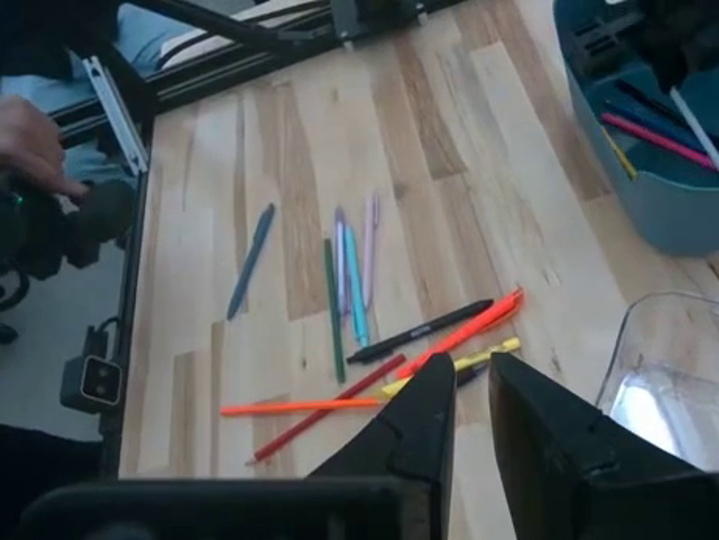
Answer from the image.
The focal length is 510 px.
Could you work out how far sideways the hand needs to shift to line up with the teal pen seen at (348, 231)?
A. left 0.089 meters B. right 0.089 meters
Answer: A.
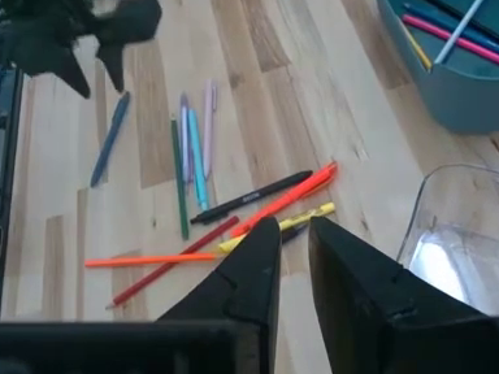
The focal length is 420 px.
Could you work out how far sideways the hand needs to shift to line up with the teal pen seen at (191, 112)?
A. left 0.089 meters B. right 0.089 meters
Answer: A.
